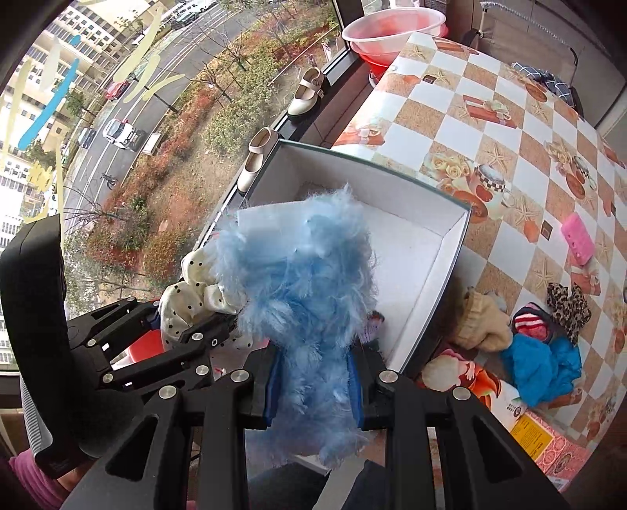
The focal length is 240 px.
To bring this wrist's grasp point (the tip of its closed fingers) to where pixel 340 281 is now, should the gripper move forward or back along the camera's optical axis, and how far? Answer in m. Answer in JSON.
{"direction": "back", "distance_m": 0.035}

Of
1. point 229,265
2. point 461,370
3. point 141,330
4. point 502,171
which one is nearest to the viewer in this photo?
point 229,265

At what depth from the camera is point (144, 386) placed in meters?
0.090

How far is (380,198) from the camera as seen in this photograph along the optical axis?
0.263m

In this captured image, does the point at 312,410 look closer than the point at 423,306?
Yes

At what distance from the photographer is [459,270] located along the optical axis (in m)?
0.257

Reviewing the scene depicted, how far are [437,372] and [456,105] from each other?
38.5 centimetres

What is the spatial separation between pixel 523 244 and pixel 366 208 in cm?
22.5

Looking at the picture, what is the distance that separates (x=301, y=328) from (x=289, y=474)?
44.5 centimetres

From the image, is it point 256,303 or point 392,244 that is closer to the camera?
point 256,303

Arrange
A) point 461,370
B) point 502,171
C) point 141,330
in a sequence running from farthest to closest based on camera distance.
1. point 502,171
2. point 461,370
3. point 141,330

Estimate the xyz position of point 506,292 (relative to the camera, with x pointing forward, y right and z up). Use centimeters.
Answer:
(23.4, 24.0, -3.0)

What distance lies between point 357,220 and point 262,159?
72.6cm

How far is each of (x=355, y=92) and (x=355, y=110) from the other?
0.339 feet

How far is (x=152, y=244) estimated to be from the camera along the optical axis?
123.3cm

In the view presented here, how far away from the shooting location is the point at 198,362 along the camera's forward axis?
113 millimetres

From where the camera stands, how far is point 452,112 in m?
0.277

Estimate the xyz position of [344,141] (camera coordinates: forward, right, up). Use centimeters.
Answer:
(32.0, 4.1, 18.6)

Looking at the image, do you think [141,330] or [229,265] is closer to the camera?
[229,265]

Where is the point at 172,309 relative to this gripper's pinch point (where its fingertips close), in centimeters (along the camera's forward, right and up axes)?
(0.5, -9.3, 1.0)

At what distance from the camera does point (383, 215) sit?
287mm

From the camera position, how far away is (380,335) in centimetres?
26.9

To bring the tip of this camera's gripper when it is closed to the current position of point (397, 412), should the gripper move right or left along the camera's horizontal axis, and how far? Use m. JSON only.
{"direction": "right", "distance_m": 0.022}

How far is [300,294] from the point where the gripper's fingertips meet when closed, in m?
0.045

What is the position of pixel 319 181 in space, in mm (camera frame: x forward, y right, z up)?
(301, 4, 114)

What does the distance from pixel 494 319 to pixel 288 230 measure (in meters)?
0.230

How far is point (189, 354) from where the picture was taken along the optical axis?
113mm
